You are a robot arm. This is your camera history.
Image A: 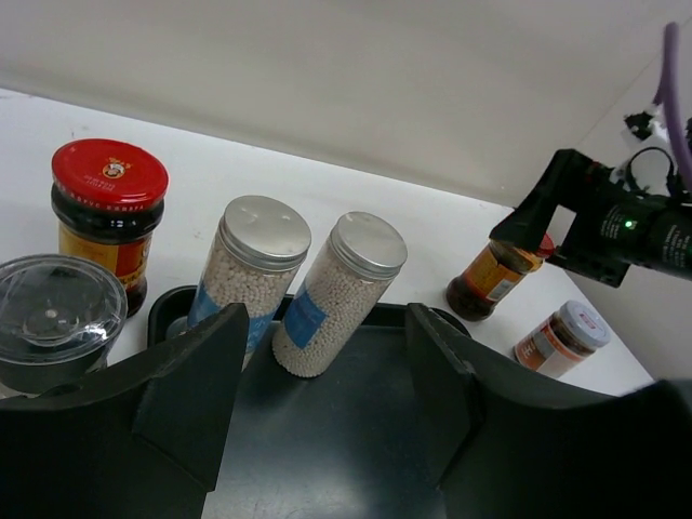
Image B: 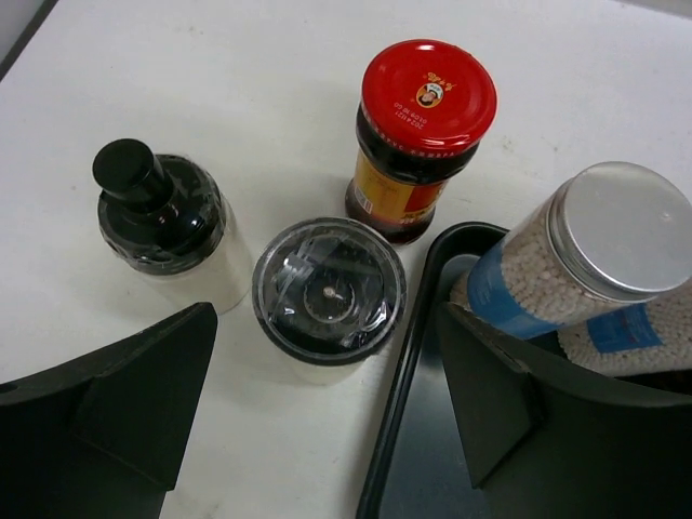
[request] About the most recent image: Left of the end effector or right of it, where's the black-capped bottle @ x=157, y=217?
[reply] Left.
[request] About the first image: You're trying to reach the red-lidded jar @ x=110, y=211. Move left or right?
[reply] Left.
